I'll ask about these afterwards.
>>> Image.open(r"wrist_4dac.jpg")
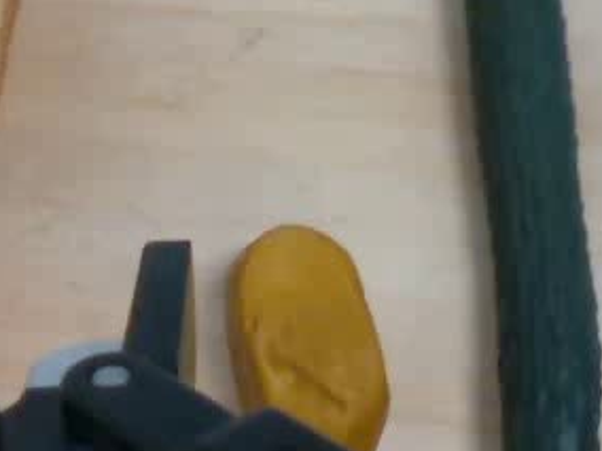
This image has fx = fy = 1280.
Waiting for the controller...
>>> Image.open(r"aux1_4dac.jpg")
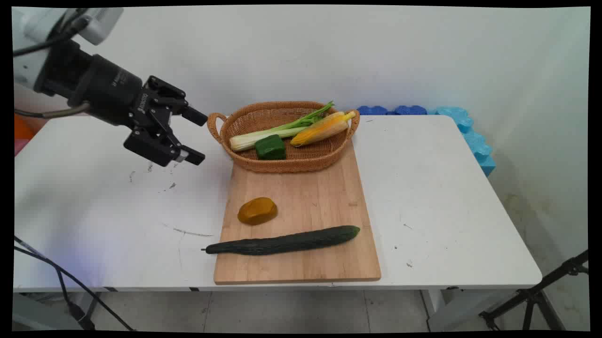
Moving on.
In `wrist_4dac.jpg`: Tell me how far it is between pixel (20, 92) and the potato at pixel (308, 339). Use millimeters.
About 176mm apart.
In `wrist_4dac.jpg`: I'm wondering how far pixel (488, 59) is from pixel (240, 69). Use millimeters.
Roughly 103mm in a straight line.
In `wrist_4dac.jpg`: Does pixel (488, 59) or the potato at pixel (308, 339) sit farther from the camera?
Pixel (488, 59), it's more distant.
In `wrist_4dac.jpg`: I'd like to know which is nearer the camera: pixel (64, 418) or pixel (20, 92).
Closer: pixel (64, 418)
